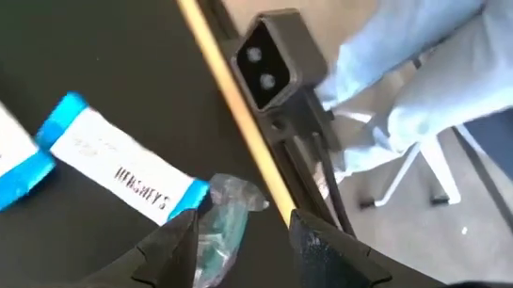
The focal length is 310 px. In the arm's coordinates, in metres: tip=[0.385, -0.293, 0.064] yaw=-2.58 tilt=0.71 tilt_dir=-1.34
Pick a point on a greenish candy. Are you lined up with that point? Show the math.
Greenish candy: pixel (219, 234)
Going straight down, the gripper lands at: (211, 239)
Error right in the image ~ 0.004 m
Error up in the image ~ 0.002 m
Image right, in the arm's axes = (cos(yaw), sin(yaw)) = (cos(-2.58), sin(-2.58)) = (-0.846, -0.533)
Image up, in the arm's axes = (-sin(yaw), cos(yaw)) = (0.533, -0.846)
Move = error right * image right + error up * image up = 0.004 * (-0.846, -0.533) + 0.002 * (0.533, -0.846) = (-0.002, -0.004) m
New position = tip + move = (0.385, -0.293) + (-0.002, -0.004) = (0.383, -0.297) m
Length of the move = sqrt((-0.002)**2 + (-0.004)**2) = 0.004 m
Lined up (within 0.02 m)? 0.004 < 0.02, so yes
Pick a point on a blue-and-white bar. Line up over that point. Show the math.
Blue-and-white bar: pixel (125, 173)
Going straight down, the gripper lands at: (211, 239)
Error right in the image ~ -0.046 m
Error up in the image ~ 0.032 m
Image right, in the arm's axes = (cos(yaw), sin(yaw)) = (cos(-2.58), sin(-2.58)) = (-0.846, -0.533)
Image up, in the arm's axes = (-sin(yaw), cos(yaw)) = (0.533, -0.846)
Move = error right * image right + error up * image up = -0.046 * (-0.846, -0.533) + 0.032 * (0.533, -0.846) = (0.056, -0.003) m
New position = tip + move = (0.385, -0.293) + (0.056, -0.003) = (0.441, -0.296) m
Length of the move = sqrt(0.056**2 + (-0.003)**2) = 0.056 m
Already lined up (within 0.02 m)? 0.056 >= 0.02, so no
